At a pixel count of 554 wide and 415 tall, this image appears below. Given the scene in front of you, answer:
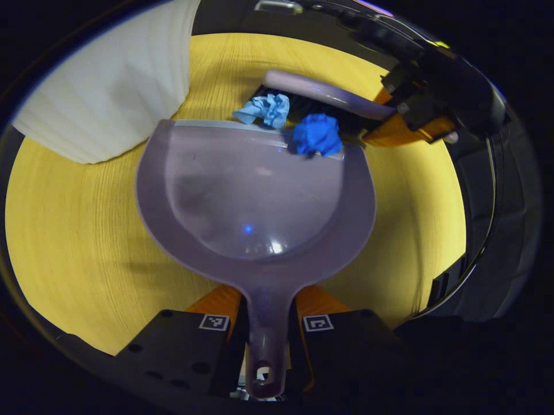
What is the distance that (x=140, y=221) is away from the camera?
0.131 meters

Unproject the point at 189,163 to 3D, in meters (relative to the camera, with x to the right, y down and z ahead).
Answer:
(-0.077, -0.045, 0.146)

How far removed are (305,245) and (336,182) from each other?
0.251 ft

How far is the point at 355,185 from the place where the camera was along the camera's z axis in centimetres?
16.6

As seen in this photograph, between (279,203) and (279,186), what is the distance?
1.7 cm

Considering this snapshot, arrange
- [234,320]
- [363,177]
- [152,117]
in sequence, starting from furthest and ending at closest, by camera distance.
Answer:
[363,177], [152,117], [234,320]

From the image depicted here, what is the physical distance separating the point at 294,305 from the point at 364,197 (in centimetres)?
12.0

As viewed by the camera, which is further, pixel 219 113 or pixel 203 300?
pixel 219 113

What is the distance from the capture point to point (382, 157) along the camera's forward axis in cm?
21.8

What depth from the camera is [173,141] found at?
14.1 centimetres

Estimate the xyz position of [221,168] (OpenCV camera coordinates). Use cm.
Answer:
(-4.8, -3.9, 15.3)

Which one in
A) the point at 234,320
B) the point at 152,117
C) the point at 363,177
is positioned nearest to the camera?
the point at 234,320

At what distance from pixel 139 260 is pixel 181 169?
0.334 feet

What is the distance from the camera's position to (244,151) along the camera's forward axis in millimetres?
158

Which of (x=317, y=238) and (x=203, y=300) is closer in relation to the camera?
(x=203, y=300)

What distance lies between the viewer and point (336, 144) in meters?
0.161

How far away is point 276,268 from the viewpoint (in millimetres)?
133

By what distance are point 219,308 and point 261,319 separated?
0.092 ft

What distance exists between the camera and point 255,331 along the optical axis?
0.291ft

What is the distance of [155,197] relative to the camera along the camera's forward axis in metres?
0.122

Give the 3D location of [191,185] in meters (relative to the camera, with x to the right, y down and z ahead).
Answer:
(-0.073, -0.021, 0.145)

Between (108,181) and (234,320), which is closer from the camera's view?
(234,320)

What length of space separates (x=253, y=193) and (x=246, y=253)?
58mm
